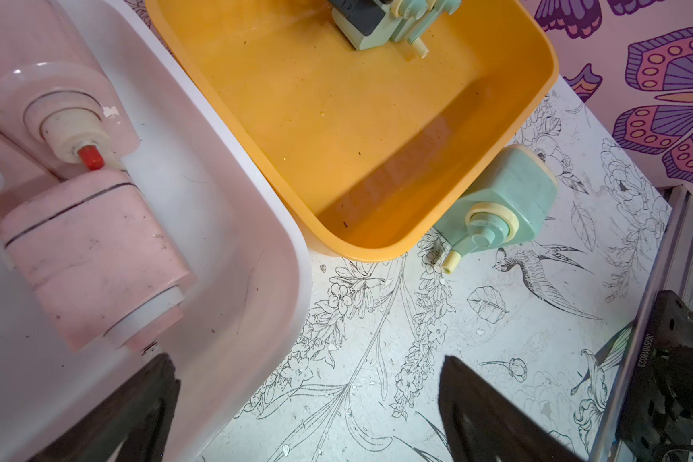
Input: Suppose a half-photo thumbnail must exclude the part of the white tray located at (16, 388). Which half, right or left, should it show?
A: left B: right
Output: B
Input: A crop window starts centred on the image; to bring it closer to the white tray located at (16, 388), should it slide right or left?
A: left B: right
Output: A
